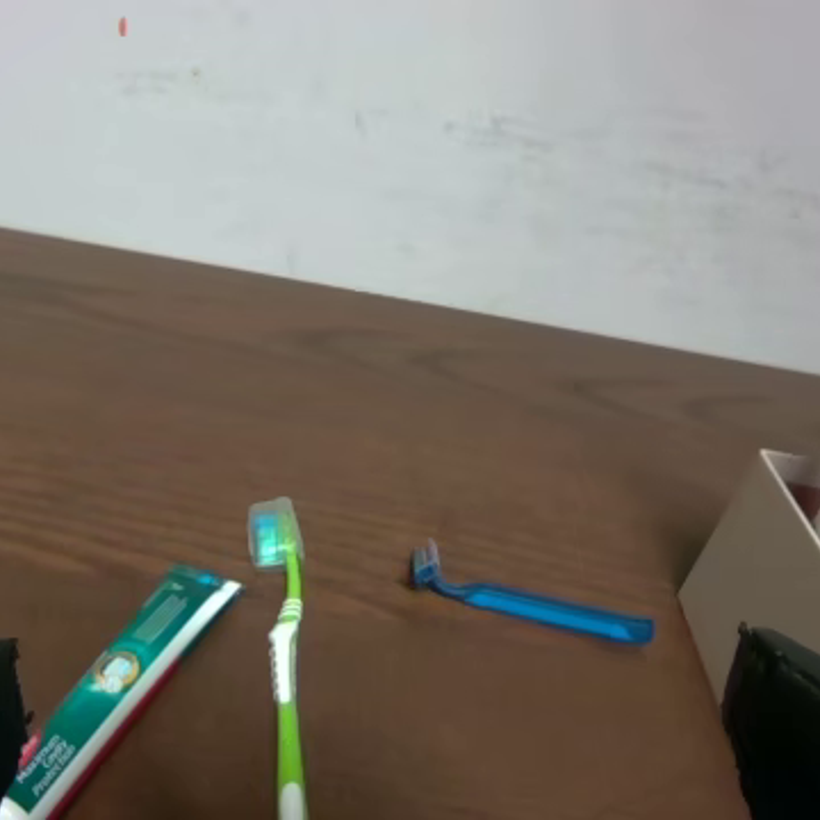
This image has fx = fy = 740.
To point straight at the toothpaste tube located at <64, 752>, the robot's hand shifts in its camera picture down.
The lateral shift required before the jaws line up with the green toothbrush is 38 millimetres left.
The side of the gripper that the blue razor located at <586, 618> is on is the right.
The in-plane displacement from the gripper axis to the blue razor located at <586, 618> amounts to 102 millimetres right and 158 millimetres down.
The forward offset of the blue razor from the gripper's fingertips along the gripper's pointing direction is 188 millimetres.
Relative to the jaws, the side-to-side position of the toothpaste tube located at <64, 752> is 91 millimetres left.
